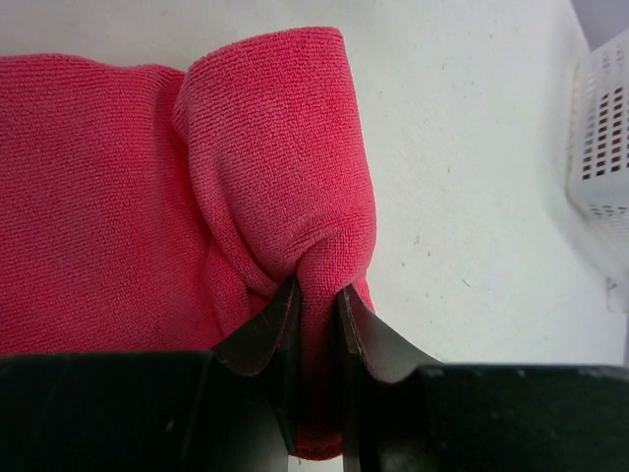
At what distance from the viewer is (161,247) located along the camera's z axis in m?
0.14

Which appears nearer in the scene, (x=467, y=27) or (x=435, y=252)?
(x=435, y=252)

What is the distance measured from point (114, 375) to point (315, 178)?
9.9cm

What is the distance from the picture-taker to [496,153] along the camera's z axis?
0.32m

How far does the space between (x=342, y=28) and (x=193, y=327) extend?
7.08 inches

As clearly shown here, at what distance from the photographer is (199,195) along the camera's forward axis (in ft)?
0.42

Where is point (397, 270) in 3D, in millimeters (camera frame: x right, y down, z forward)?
(45, 17, 234)

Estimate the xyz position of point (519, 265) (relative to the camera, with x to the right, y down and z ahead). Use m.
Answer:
(0.173, 0.021, 0.338)

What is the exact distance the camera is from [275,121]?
12.1 centimetres

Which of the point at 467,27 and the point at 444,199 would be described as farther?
the point at 467,27

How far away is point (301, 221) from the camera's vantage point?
12.5 cm

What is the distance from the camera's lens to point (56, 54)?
12.1 centimetres

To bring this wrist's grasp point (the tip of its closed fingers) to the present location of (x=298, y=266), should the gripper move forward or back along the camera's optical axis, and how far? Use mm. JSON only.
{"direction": "back", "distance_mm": 20}

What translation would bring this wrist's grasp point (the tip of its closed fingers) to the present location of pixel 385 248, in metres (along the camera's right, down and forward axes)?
(0.039, -0.014, 0.079)

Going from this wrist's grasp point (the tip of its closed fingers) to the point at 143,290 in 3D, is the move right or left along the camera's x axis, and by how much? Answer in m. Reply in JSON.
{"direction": "left", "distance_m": 0.060}

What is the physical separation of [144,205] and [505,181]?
0.977 feet

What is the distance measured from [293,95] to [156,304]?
0.09 m

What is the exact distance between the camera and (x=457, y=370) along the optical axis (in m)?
0.03

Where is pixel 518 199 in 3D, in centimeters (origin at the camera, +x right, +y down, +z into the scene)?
(17.6, -3.9, 34.5)

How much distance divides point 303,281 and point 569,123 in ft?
1.49

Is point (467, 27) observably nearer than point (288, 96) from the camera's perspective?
No

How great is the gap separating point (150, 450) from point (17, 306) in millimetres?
117

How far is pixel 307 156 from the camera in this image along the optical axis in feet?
0.41

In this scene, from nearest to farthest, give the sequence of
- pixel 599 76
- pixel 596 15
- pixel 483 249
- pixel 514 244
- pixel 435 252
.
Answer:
pixel 435 252 → pixel 483 249 → pixel 514 244 → pixel 599 76 → pixel 596 15

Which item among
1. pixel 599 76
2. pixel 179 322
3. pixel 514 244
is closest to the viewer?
pixel 179 322

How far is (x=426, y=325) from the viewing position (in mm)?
248

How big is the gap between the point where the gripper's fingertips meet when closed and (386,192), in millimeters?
104
